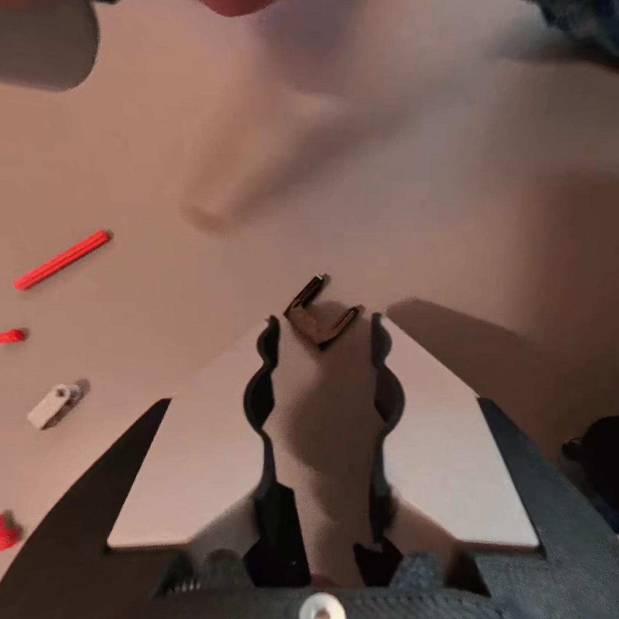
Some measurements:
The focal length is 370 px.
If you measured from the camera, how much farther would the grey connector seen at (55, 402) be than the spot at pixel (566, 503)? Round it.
10 cm
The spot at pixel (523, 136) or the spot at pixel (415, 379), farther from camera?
The spot at pixel (523, 136)
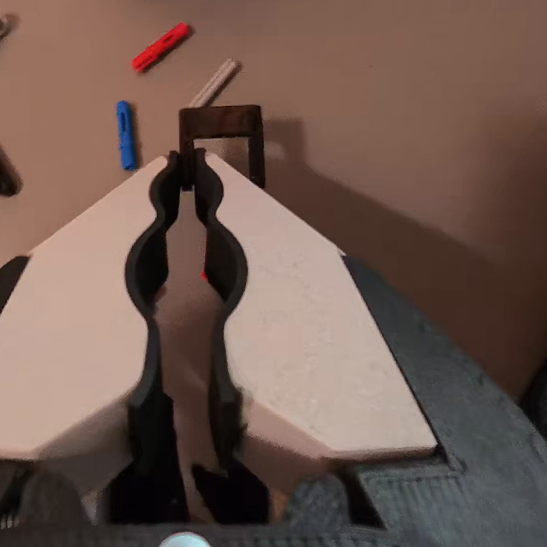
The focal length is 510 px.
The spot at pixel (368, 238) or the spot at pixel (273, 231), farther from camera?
The spot at pixel (368, 238)
